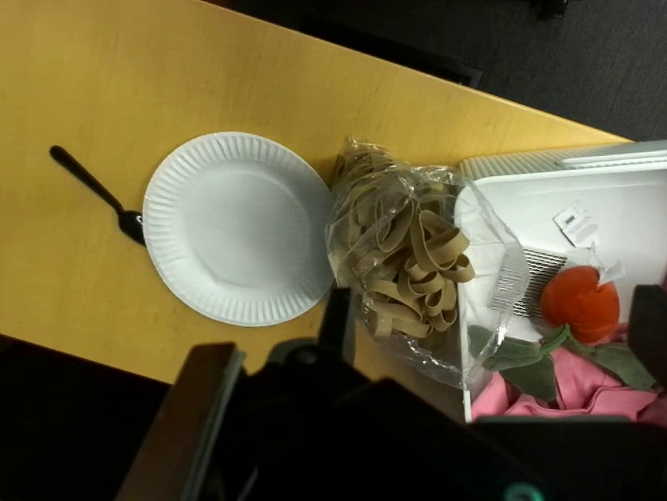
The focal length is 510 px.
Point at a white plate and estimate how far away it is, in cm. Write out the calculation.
Position in the image: (239, 225)
Endpoints: (234, 132), (239, 326)
Apparent span = sqrt((239 - 234)^2 + (326 - 132)^2) = 194 px
Real span ≈ 22.4 cm
Depth = focal length * real span / apparent span = 510 * 22.4 / 194 = 58.9 cm
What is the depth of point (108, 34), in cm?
52.4
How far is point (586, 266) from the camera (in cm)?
50.6
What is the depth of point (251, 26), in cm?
51.6
